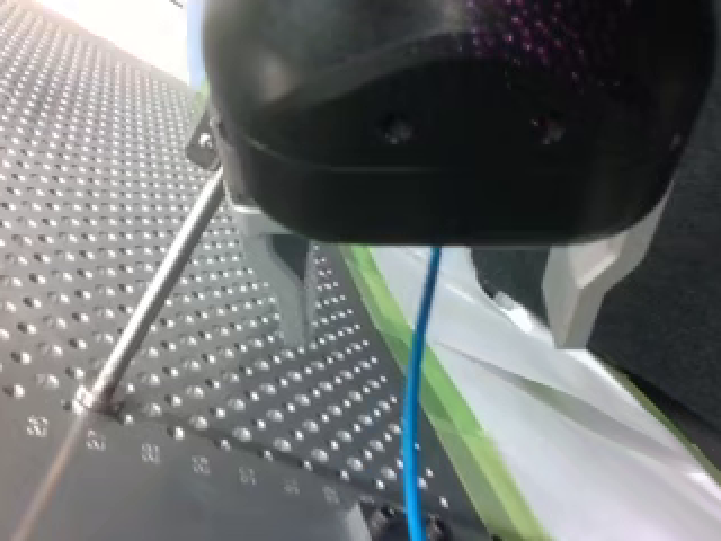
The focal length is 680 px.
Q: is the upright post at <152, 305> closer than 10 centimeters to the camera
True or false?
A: False.
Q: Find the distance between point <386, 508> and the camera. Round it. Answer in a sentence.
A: It's 29 centimeters away.
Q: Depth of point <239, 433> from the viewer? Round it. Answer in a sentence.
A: Point <239, 433> sits about 30 centimeters away.
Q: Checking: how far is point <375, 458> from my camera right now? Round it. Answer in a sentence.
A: The camera is 34 centimeters from point <375, 458>.
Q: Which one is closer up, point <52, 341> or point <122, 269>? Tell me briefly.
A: Looks like point <52, 341>.
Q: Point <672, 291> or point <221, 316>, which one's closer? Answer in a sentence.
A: The closer one is point <221, 316>.
